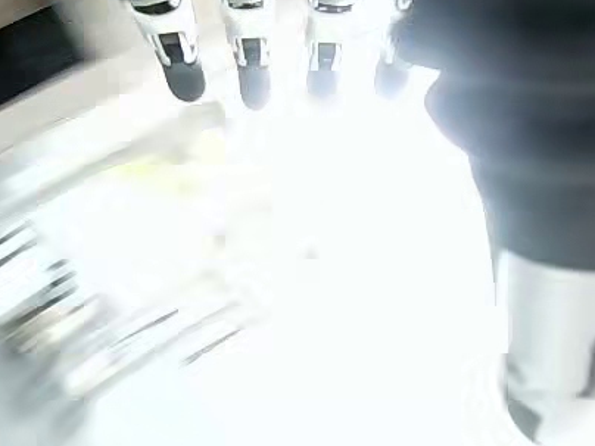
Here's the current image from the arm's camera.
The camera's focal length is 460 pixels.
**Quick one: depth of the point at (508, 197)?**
6.0 cm or so.

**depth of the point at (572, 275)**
6.1 cm or so.

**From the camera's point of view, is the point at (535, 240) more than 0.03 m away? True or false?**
True.

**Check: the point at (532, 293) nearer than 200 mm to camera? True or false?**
True.

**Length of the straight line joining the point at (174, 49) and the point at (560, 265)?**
The distance is about 11.5 cm.

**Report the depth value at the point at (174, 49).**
Estimated at 13.3 cm.

